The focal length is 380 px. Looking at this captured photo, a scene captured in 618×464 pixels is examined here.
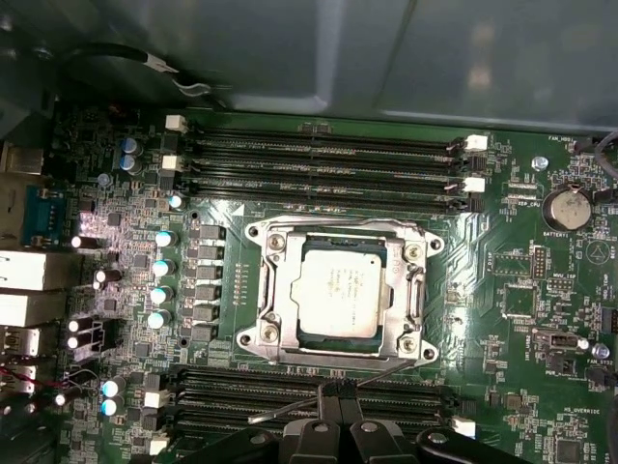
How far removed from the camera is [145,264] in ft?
0.657

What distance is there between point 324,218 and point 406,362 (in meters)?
0.083

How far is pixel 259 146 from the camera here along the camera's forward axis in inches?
7.93

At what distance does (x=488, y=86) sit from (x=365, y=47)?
0.059m

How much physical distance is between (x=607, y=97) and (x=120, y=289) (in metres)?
0.246

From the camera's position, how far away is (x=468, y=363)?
0.195 metres

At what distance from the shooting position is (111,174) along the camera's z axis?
203mm

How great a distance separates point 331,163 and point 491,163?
0.277 feet

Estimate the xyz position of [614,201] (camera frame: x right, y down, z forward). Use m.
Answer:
(0.157, -0.018, 0.193)

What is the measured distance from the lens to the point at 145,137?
0.669 feet

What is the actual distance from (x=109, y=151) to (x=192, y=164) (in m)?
0.050

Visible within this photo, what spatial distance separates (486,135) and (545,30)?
0.084 meters

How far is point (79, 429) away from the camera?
0.648ft

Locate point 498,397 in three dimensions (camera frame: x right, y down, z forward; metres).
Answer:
(0.097, 0.081, 0.193)

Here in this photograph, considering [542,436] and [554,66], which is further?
[542,436]

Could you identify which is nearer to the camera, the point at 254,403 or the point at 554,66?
the point at 554,66

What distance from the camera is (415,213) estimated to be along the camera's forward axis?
0.651ft

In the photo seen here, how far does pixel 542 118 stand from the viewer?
188 mm

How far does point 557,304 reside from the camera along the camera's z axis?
0.196 meters

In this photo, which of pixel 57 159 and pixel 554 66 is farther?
pixel 57 159

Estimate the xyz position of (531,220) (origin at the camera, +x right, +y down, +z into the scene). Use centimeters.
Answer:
(11.7, -0.9, 19.8)
